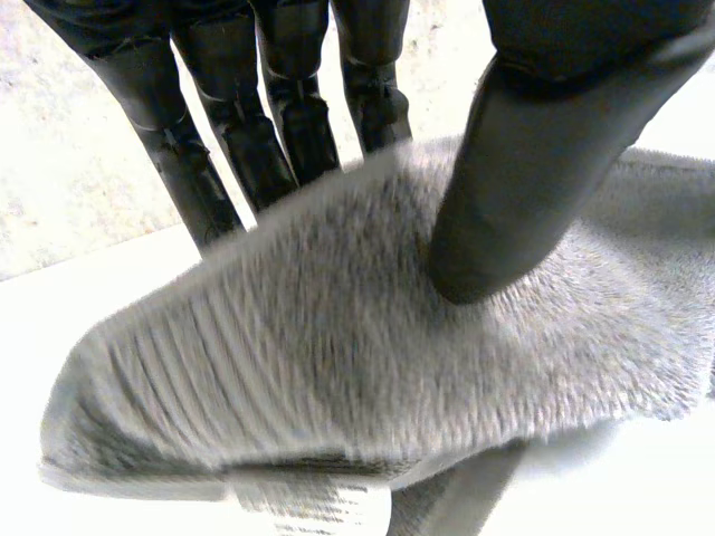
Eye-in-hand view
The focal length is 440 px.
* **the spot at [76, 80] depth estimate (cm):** 48.3
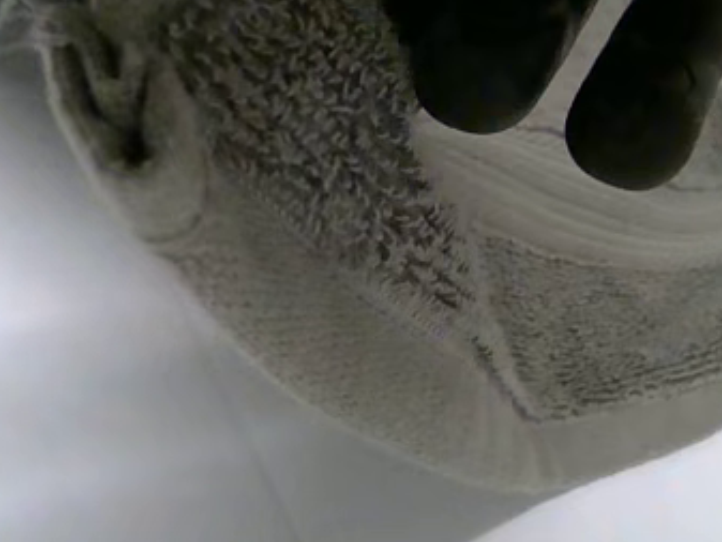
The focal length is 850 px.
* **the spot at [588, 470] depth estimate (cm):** 23.1
